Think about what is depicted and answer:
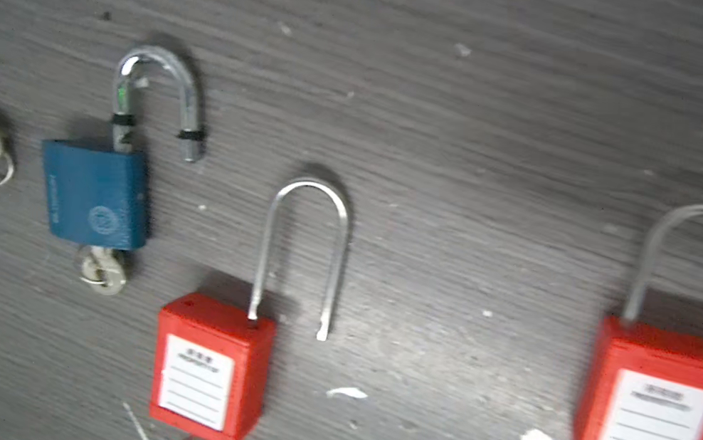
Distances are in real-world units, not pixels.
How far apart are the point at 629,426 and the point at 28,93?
0.821 feet

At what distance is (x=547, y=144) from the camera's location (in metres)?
0.148

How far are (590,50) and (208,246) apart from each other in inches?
6.05

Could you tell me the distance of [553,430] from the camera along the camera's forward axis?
163 mm

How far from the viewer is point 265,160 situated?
0.607 feet

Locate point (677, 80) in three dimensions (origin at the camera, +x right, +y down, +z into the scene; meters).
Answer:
(0.097, -0.039, 0.132)

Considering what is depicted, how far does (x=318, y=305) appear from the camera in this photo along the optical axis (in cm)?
18.9

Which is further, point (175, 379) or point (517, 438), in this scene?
point (175, 379)

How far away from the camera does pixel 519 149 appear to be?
0.152 m

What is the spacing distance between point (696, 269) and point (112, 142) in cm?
21.7

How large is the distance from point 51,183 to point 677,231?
22.4cm

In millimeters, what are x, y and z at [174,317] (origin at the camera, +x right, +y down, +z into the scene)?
(-63, 34, 187)

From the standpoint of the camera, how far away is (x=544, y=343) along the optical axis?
0.159m

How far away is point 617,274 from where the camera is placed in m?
0.147

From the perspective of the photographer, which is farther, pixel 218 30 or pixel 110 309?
pixel 110 309

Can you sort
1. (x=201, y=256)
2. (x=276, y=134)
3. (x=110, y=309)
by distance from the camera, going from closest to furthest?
(x=276, y=134) → (x=201, y=256) → (x=110, y=309)

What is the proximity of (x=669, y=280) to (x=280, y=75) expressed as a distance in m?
0.148

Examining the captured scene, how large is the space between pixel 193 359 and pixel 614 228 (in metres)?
0.156

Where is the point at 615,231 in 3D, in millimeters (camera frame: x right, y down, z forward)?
(86, 3, 145)

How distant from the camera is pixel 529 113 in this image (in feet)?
0.488

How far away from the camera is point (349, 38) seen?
0.166m

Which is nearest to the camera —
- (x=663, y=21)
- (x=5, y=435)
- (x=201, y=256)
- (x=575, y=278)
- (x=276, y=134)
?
(x=663, y=21)
